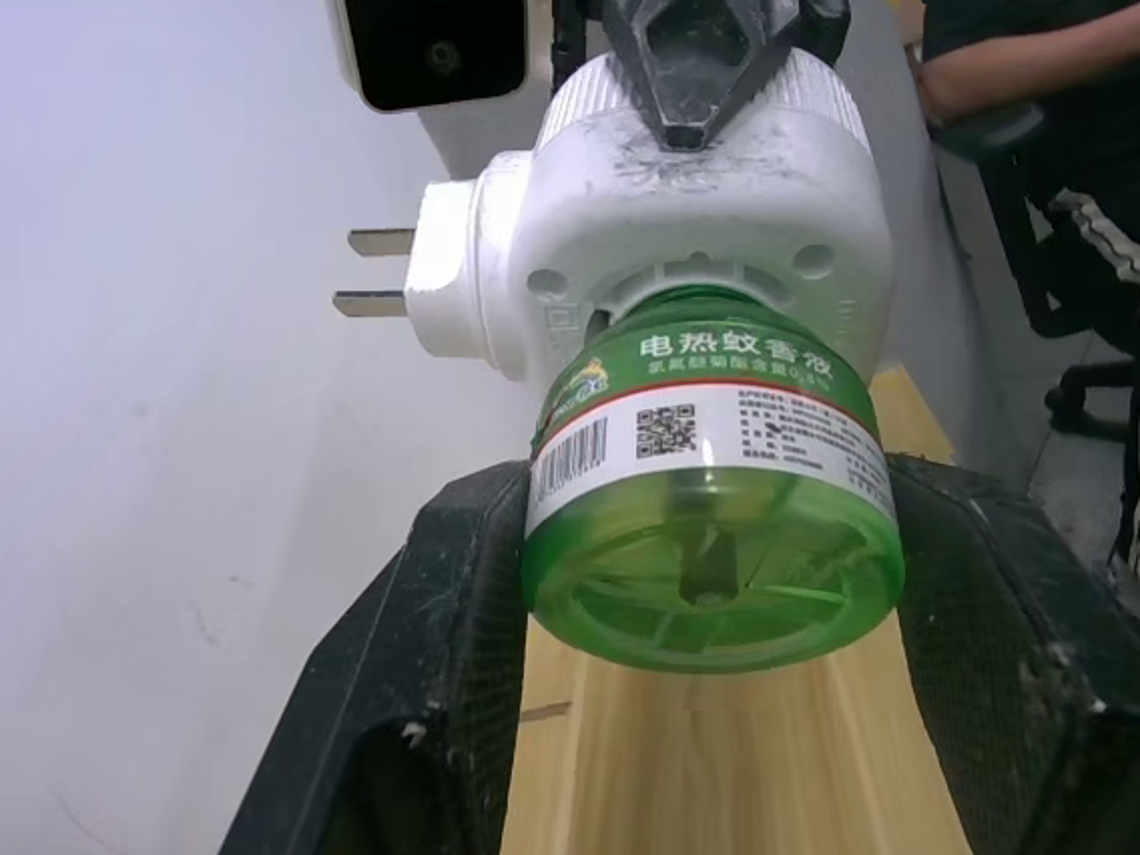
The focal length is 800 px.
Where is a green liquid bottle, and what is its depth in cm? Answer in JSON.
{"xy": [711, 520], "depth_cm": 7.4}
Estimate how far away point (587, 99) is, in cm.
10.7
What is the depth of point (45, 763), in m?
0.23
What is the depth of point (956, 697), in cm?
7.4
